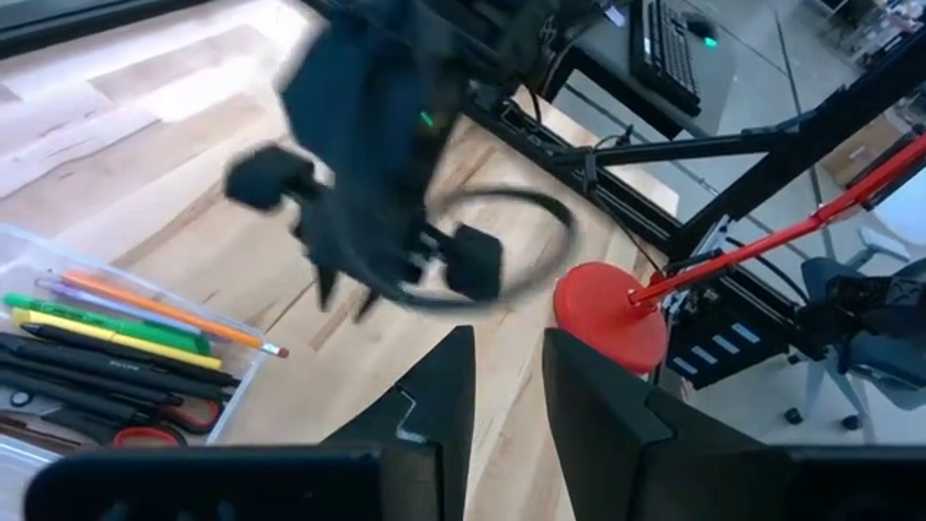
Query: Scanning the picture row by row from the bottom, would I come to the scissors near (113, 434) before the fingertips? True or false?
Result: True.
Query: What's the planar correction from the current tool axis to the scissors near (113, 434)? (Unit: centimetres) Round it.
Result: Left: 25 centimetres, down: 16 centimetres.
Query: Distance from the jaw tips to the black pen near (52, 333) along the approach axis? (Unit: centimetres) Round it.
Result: Approx. 19 centimetres.
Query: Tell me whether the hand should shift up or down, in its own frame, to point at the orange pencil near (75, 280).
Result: Down.
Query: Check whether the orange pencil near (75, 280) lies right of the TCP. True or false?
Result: False.
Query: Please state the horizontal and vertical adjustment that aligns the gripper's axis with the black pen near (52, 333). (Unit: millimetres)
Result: Left: 298 millimetres, down: 99 millimetres.
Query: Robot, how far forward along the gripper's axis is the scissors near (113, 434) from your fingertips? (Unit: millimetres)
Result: Approx. 154 millimetres.
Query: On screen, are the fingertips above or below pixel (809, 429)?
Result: Above.
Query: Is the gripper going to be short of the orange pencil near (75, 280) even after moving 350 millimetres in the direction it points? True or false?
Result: False.
